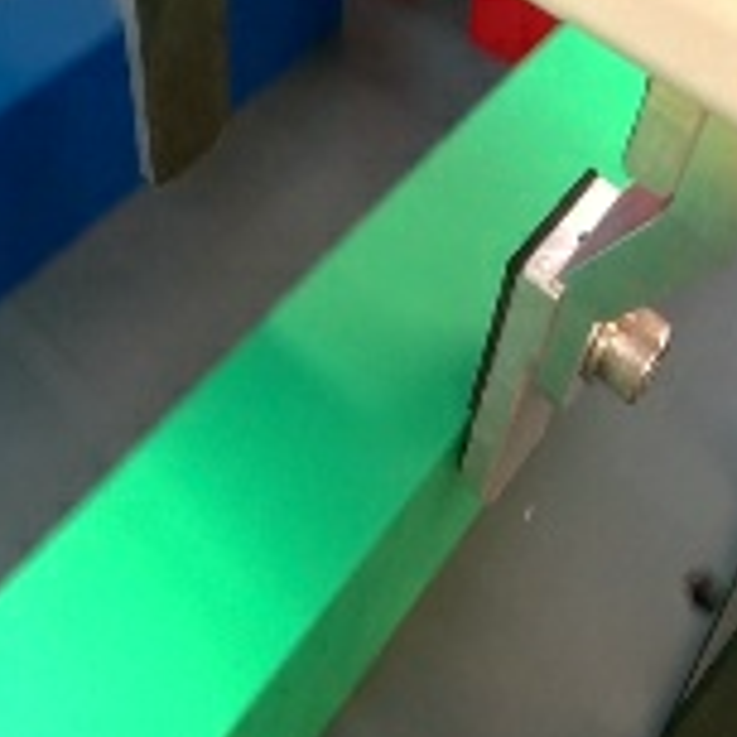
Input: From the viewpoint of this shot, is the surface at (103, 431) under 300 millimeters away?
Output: Yes
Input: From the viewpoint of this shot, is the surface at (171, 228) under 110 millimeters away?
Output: No
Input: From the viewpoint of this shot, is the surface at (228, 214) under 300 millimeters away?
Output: Yes
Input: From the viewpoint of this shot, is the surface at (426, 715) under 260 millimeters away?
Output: Yes
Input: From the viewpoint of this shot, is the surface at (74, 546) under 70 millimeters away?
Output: No
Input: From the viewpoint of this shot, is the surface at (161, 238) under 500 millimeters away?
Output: Yes
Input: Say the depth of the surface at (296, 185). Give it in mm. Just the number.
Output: 214
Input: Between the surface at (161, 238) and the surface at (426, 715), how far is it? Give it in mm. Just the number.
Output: 117
